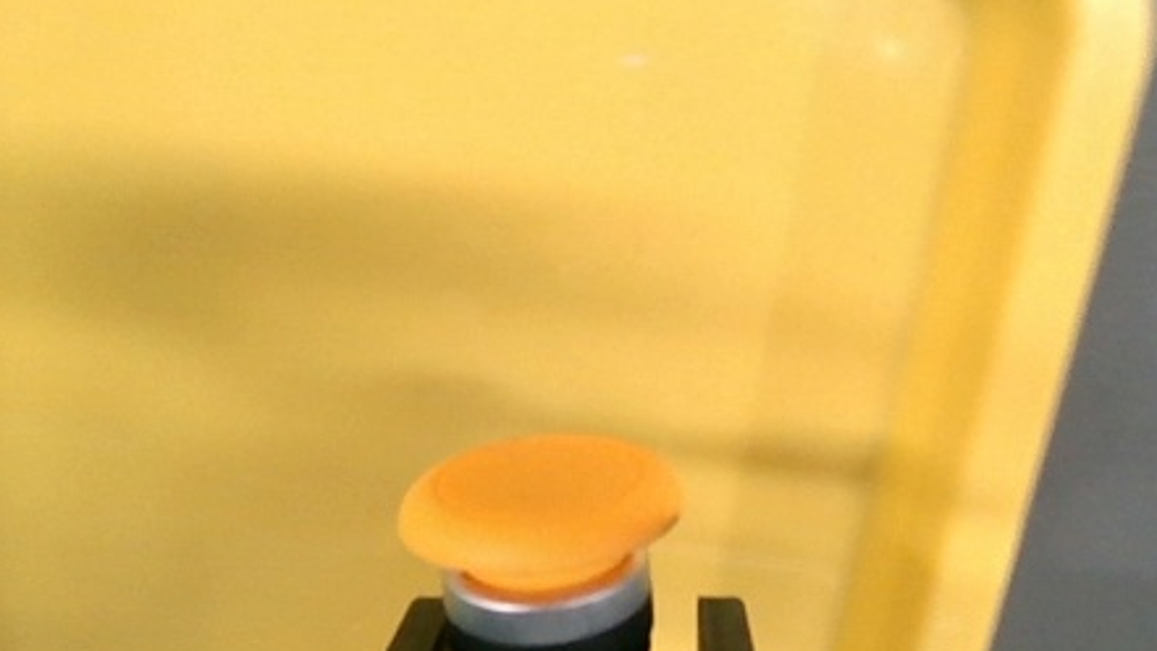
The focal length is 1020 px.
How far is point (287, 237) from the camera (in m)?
0.223
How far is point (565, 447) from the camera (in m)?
0.154
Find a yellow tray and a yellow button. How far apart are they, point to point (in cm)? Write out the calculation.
Yellow tray: at (303, 103), depth ~ 21.5 cm
Yellow button: at (541, 515), depth ~ 13.7 cm
Difference in the image plane ~ 9.1 cm
Depth difference = 21.5 - 13.7 = 7.8 cm
Distance = sqrt(difference in the image plane**2 + depth difference**2) = sqrt(9.1**2 + 7.8**2) = 12.0 cm
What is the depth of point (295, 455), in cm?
23.7
